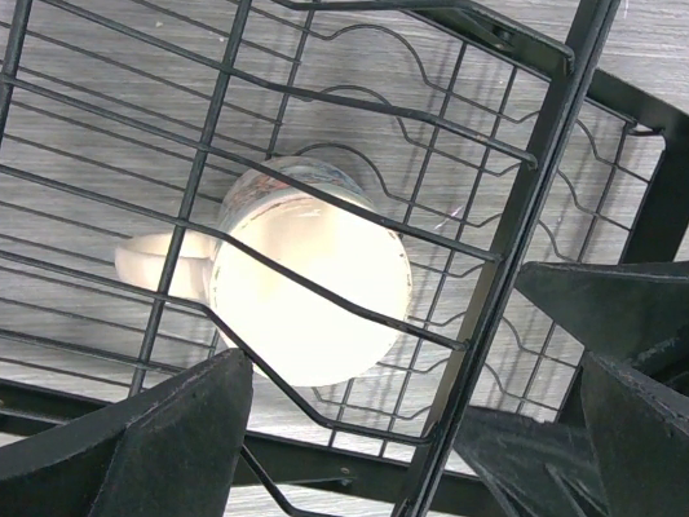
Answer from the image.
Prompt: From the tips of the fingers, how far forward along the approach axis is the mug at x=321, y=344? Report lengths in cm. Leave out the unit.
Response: 3.2

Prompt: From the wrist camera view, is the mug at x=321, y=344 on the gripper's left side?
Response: yes

